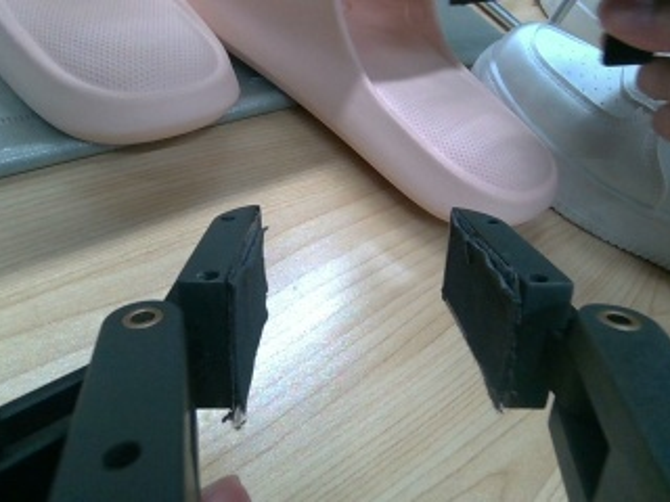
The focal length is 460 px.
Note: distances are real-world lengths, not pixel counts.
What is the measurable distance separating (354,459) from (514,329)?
99 mm

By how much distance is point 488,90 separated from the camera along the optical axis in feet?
0.826

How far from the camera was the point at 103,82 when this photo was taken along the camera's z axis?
16.8 cm

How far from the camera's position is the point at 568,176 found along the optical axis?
0.258 m

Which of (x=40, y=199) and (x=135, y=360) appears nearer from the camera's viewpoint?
(x=135, y=360)

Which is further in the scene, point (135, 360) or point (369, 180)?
point (369, 180)

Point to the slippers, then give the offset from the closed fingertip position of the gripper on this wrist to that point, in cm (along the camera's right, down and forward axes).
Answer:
(407,116), offset (3.1, -5.8, 10.2)

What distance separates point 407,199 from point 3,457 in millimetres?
205

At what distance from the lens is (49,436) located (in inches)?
2.49

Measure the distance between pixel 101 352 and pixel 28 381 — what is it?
0.328 ft

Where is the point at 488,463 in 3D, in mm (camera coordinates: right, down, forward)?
(58, 80, 171)

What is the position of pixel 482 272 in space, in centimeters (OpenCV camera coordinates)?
(2.9, 0.4, 9.1)

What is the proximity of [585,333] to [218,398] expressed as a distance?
0.063m

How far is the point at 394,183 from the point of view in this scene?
22.6 cm

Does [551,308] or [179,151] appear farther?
[179,151]

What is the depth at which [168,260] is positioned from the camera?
0.178 metres

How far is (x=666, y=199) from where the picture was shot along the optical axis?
0.796 feet

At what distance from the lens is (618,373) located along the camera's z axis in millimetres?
62
